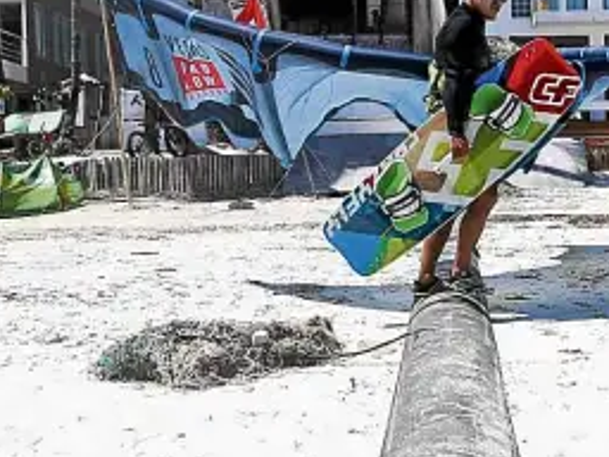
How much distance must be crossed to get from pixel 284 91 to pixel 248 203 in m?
5.84

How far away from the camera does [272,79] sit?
29.9ft

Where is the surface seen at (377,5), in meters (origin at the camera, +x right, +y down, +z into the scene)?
(2.35, -6.89, 35.82)

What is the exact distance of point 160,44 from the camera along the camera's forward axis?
33.0 ft

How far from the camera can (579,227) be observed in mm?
10375

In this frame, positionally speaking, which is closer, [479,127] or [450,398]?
[450,398]

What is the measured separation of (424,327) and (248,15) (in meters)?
12.3

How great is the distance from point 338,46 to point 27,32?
28474 millimetres

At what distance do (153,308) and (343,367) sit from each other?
6.97 feet

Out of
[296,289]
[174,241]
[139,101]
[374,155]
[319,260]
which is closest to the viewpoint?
[296,289]

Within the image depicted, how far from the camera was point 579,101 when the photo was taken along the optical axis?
6.22 meters

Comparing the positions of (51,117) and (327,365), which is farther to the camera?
(51,117)

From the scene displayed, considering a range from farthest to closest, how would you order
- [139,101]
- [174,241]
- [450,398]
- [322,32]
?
[322,32] → [139,101] → [174,241] → [450,398]

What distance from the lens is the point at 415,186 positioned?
5940mm

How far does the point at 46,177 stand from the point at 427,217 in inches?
398

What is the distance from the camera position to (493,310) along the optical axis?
18.8ft

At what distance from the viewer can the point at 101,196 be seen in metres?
16.7

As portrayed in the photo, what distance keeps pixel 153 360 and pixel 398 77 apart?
4693 millimetres

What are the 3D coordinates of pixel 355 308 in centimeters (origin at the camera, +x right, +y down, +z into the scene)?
(28, 44, 610)

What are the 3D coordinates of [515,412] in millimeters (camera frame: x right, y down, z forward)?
(709, 619, 3688)

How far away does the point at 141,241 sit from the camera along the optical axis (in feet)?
34.5

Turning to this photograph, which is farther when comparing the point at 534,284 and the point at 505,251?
the point at 505,251

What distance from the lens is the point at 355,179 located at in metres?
16.0
